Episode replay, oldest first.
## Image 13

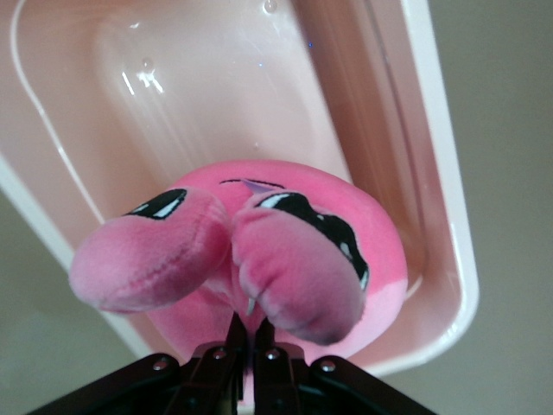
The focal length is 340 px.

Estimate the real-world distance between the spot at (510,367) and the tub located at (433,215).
391 mm.
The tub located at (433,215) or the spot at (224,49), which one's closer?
The tub located at (433,215).
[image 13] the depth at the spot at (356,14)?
219 mm.
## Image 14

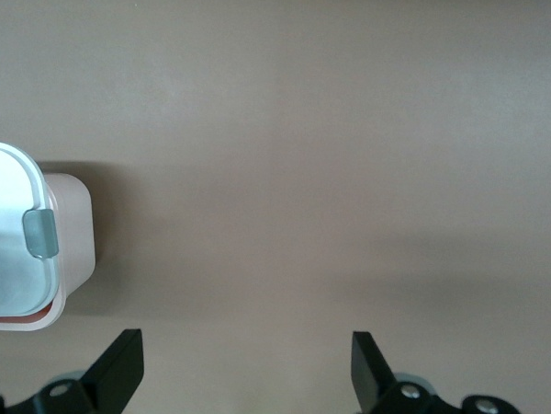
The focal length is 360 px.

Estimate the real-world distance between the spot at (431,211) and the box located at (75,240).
567 mm.
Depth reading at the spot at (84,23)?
566 mm.
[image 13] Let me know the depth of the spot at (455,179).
194 mm.
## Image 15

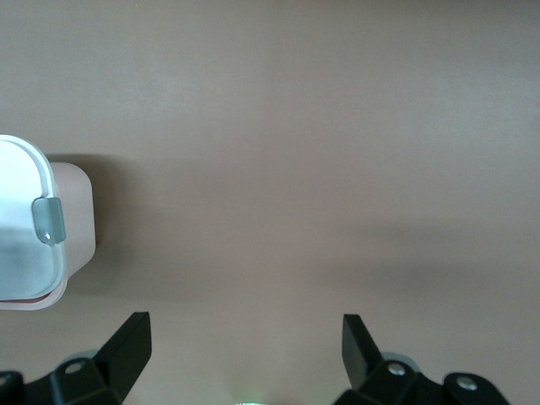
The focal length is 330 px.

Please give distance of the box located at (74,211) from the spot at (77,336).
306 mm.
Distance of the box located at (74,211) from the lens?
517 mm.
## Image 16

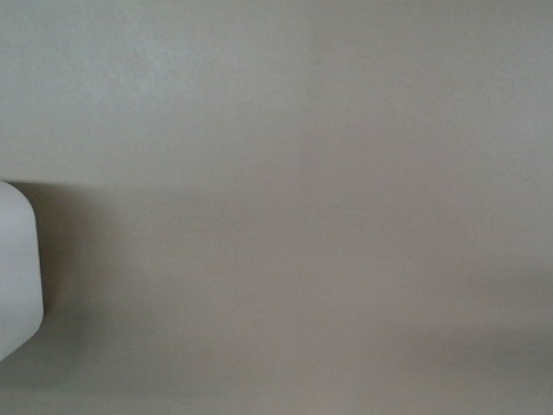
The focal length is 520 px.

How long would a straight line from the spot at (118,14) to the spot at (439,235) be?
427 mm.
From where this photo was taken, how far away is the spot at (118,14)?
593 mm.
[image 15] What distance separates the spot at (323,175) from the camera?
587 mm.
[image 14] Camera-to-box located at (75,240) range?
536 mm.
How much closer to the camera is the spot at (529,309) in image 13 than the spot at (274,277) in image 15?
209 mm.
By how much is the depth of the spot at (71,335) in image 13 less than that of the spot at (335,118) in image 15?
159 mm.
